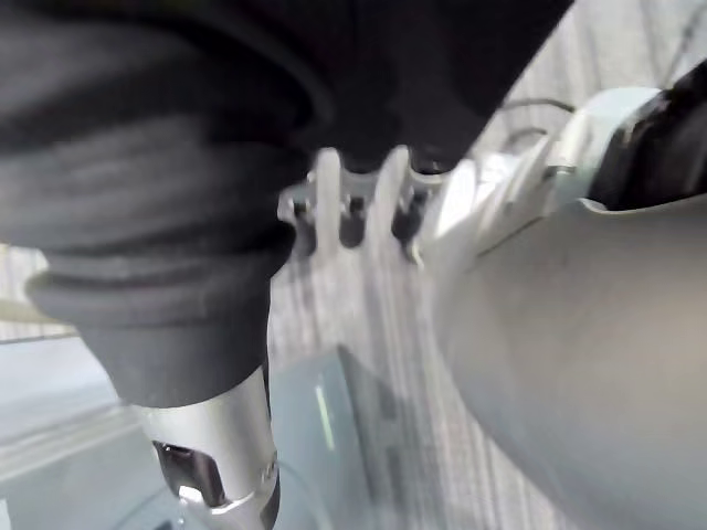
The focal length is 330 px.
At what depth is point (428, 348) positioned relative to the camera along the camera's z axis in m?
0.64

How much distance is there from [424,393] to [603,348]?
56.7cm

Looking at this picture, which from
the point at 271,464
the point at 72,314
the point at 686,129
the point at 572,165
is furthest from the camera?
the point at 572,165

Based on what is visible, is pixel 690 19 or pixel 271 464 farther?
pixel 690 19

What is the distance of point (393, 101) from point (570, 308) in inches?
4.08

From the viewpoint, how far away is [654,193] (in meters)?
0.12

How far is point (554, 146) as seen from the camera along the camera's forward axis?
161 mm

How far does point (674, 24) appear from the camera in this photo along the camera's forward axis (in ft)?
1.59

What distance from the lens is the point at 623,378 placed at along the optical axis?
106 millimetres

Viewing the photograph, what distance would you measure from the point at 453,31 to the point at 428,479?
0.74 meters

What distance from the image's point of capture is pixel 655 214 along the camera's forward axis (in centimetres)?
10.7

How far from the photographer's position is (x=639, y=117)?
0.13 metres

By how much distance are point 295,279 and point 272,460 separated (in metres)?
0.66

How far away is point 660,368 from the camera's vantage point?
9.7 cm

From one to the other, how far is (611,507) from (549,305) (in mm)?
75

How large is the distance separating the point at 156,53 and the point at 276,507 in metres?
0.09

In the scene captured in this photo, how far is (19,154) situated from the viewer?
38 millimetres

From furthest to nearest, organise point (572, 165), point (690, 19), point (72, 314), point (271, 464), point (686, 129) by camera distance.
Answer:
point (690, 19), point (572, 165), point (686, 129), point (271, 464), point (72, 314)

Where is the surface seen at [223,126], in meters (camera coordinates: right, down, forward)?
(-0.015, -0.020, 0.043)

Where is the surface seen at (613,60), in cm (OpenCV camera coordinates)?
(42.2, -34.4, 51.6)

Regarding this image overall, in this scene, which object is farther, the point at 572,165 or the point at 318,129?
the point at 572,165

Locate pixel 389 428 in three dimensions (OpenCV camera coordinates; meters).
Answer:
(0.091, 0.297, 0.669)
